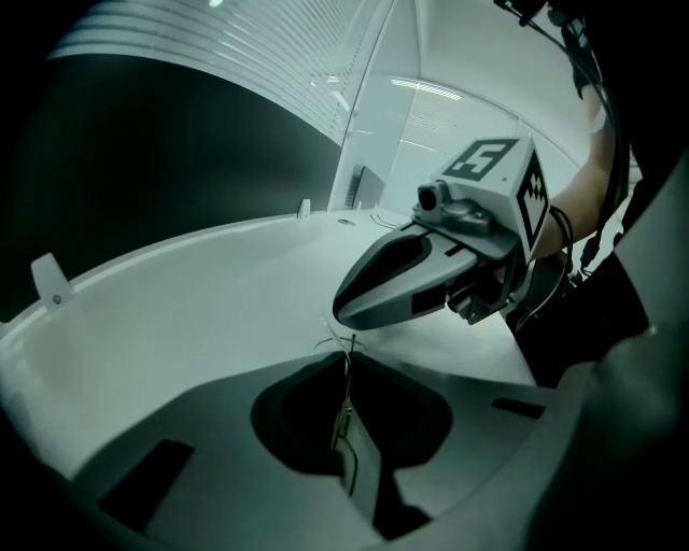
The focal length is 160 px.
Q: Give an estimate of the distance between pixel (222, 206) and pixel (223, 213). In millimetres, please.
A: Around 14 mm.
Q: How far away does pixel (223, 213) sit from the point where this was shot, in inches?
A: Approximately 9.0 in.
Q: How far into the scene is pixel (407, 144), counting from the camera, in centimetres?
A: That's 125.9 cm.
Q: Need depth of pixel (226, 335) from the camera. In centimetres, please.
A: It's about 10.9 cm away.
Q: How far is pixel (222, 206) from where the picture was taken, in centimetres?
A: Close to 22.0 cm.
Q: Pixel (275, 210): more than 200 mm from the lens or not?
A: Yep.
